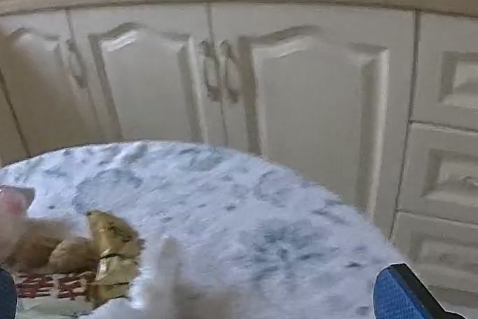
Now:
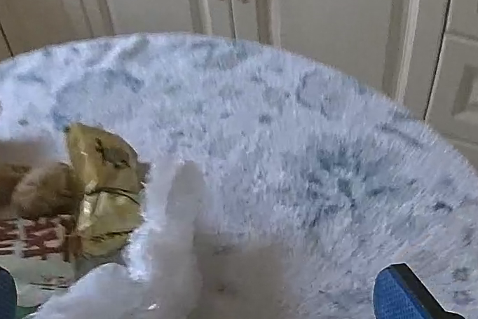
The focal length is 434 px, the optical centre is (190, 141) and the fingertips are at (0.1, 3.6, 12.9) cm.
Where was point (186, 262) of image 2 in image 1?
[169, 300]
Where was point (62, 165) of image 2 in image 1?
[83, 238]
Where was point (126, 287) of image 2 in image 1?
[129, 313]
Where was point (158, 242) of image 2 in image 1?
[150, 285]
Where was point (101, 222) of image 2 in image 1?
[112, 276]
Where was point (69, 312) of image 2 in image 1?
out of view
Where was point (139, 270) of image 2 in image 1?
[138, 302]
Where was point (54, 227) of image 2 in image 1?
[79, 279]
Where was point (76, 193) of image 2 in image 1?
[95, 257]
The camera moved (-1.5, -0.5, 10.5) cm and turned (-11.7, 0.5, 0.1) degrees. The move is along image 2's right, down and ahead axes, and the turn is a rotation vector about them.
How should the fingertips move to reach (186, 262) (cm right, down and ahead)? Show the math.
Match in image 1: (169, 300)
Lens distortion: too large to triangulate
Estimated depth ≈ 18.0 cm
Right of the camera ≈ -0.2 cm
Down from the camera ≈ 5.2 cm
From the fingertips = (right, down, depth) − fingertips = (-0.2, 5.2, 18.0) − (0.1, 3.6, 12.9) = (-0.3, 1.6, 5.1) cm
Between the fingers? no
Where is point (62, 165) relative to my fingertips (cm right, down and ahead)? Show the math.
Match in image 1: (83, 238)
Lens distortion: small
Corrected for the turn = (83, 238) rotated by (11.7, -0.5, -0.1) degrees = (82, 148)
Parallax in x = 82 − 62 = 20 px
Pixels from centre = 82 − 190 = -108 px
Depth = (focal length × move right − pixels from centre × move ahead) / parallax = (434 × (-1.5) − (-108) × 10.5) / 20 = (-651 − (-1134)) / 20 = 483 / 20 = 24.1 cm
Right of the camera ≈ -7.4 cm
Down from the camera ≈ 1.3 cm
From the fingertips = (right, down, depth) − fingertips = (-7.4, 1.3, 24.1) − (0.1, 3.6, 12.9) = (-7.5, -2.3, 11.2) cm
Between the fingers? no
